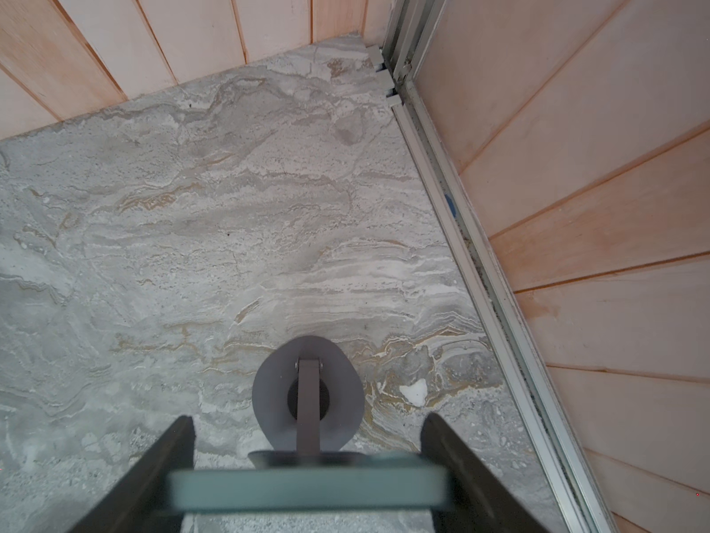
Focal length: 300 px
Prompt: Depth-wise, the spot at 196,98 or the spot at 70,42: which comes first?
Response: spot at 70,42

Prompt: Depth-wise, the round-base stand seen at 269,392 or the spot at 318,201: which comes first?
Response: round-base stand seen at 269,392

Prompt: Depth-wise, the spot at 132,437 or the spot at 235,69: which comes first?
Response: spot at 132,437

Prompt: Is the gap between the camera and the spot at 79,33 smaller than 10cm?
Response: no

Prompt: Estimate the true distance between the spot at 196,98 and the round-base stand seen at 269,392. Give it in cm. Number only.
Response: 25.9

